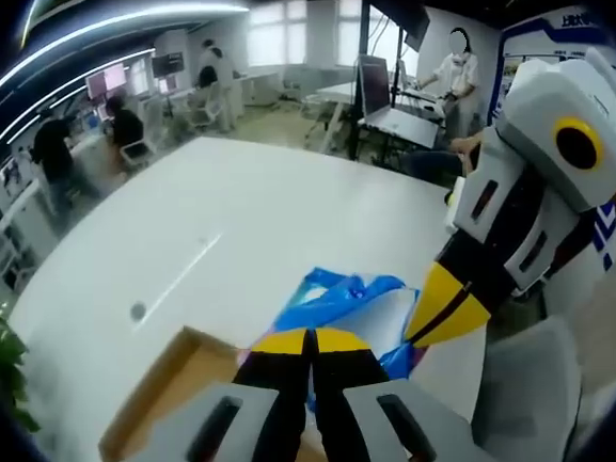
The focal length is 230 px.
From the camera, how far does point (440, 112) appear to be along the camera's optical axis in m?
1.50

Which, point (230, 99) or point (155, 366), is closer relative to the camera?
point (155, 366)

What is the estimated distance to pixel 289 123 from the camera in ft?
10.58

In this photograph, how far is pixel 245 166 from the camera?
68.6cm

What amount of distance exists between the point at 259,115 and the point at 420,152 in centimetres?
317.4

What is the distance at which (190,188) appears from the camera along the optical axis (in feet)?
2.00

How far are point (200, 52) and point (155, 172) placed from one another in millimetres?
4055

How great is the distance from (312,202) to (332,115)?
6.618 ft

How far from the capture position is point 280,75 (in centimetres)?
378.7

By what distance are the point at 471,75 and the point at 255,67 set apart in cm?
419.7

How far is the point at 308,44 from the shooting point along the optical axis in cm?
329.8

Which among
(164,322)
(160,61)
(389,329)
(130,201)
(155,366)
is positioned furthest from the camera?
(160,61)

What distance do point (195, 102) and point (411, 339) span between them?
11.354 feet

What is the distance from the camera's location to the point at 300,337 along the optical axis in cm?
9.3

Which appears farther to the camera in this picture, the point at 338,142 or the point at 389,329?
the point at 338,142

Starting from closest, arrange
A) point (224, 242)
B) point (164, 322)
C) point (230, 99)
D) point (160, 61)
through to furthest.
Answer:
point (164, 322), point (224, 242), point (160, 61), point (230, 99)

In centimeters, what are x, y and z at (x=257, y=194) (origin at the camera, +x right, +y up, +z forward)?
(-13.1, 9.4, 57.4)

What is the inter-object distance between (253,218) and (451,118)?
2.17 meters

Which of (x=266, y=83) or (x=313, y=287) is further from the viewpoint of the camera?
(x=266, y=83)

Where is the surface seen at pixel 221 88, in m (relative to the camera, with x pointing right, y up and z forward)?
(-1.311, 2.141, 2.716)

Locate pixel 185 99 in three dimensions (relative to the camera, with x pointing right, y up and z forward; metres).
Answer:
(-1.879, 1.983, 2.631)

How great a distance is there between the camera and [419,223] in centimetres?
48.9

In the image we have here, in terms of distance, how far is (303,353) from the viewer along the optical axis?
3.12 inches
